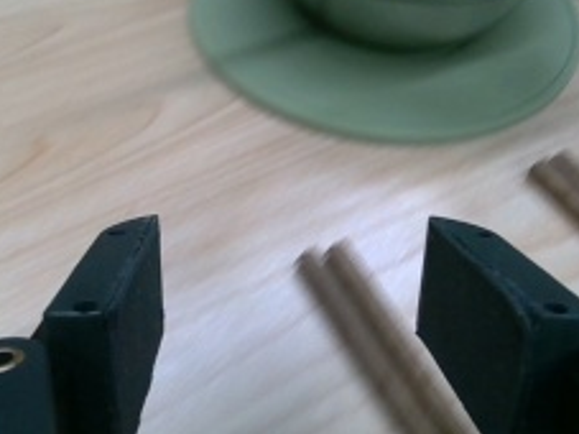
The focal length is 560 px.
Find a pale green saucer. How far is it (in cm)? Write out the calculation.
Pixel: (422, 95)
Edge pixels: (192, 15), (567, 78)
Apparent size = sqrt((567 - 192)^2 + (78 - 15)^2) = 380 px
Physical size ≈ 14.7 cm
Depth = focal length * physical size / apparent size = 560 * 14.7 / 380 = 21.7 cm
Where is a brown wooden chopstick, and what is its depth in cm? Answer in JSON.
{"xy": [406, 391], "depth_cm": 13.9}
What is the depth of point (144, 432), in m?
0.14
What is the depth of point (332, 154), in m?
0.19
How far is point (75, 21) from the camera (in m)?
0.23
